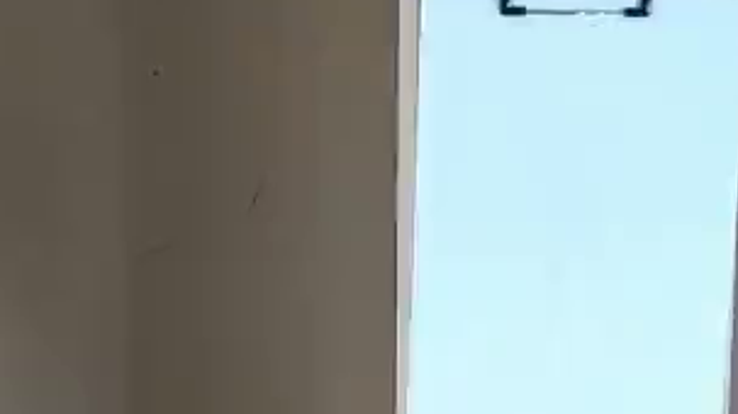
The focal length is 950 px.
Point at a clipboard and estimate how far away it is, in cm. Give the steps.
Position in the image: (576, 93)
Opposite edges: (397, 205), (735, 207)
Apparent span = sqrt((735 - 397)^2 + (207 - 205)^2) = 338 px
Physical span: about 22.1 cm
Depth = focal length * physical span / apparent span = 950 * 22.1 / 338 = 62.1 cm
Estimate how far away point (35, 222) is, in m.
0.61
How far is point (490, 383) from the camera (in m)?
0.62
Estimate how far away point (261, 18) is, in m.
0.60
